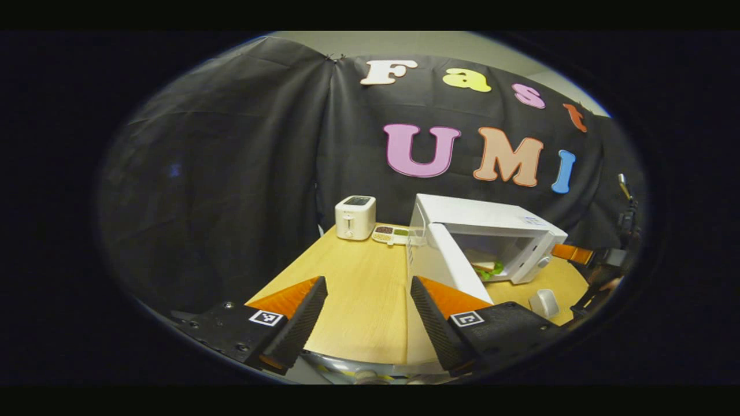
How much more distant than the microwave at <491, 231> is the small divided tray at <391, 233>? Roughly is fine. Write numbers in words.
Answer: Sixteen inches
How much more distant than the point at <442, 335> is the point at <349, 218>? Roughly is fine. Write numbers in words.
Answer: Twenty-three inches
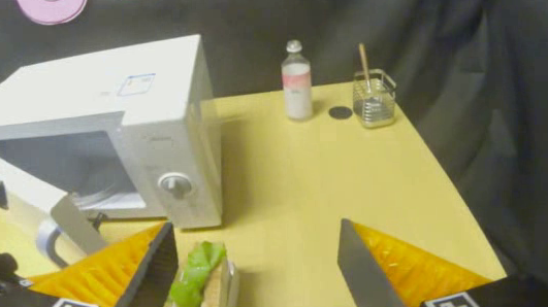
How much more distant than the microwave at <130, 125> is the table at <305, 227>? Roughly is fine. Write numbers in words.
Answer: Six inches
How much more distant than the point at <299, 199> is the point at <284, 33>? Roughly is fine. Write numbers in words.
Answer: Seven inches
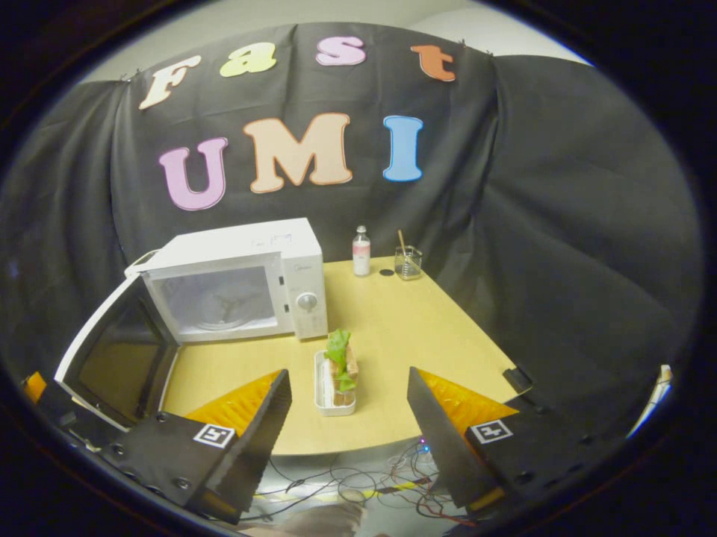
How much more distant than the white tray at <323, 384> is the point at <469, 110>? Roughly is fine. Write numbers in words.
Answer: Twelve inches
